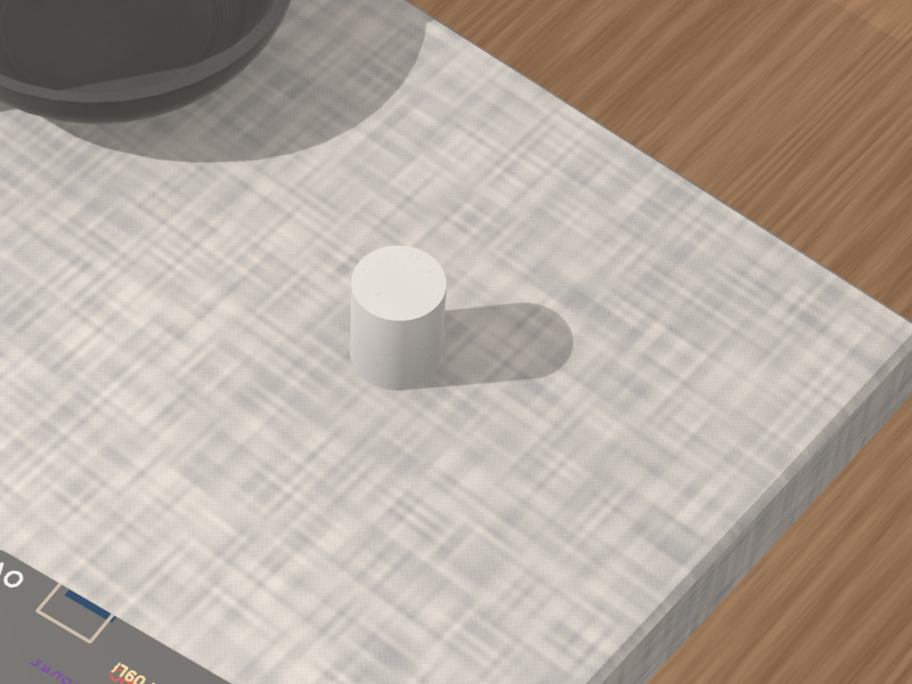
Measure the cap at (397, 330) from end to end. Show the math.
Actual size ≈ 3.3 cm
Opposite edges: (396, 388), (399, 246)
Size in the image = √((399 - 396)² + (388 - 246)²) = 142 px
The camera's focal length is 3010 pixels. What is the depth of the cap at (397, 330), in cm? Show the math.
Distance from the camera = focal length · actual size / size in the image = 3010 · 3.3 / 142 = 70.0 cm
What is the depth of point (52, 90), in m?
0.71
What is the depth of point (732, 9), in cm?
196.4
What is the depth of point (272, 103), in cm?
74.4
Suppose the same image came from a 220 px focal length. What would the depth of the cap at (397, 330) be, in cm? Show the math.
Distance from the camera = focal length · actual size / size in the image = 220 · 3.3 / 142 = 5.1 cm
